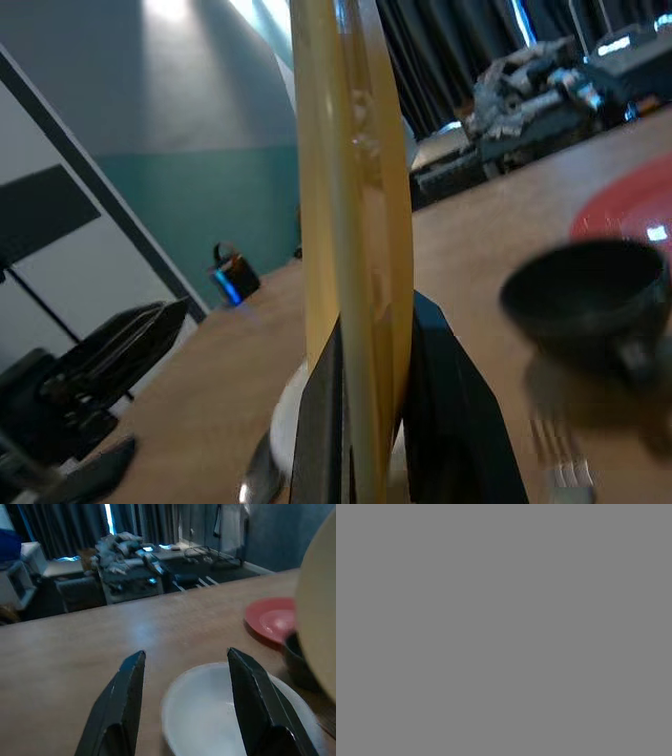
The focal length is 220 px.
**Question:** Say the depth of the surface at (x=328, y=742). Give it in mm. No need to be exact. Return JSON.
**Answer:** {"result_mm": 229}

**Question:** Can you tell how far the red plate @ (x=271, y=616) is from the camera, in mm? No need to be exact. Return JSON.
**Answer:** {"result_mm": 436}

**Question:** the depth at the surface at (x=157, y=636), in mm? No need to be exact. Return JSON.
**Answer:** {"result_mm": 407}

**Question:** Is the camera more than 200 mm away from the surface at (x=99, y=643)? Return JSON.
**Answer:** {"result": true}

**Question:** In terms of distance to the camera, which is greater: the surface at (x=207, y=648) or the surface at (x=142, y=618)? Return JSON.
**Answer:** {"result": "surface at (x=142, y=618)"}

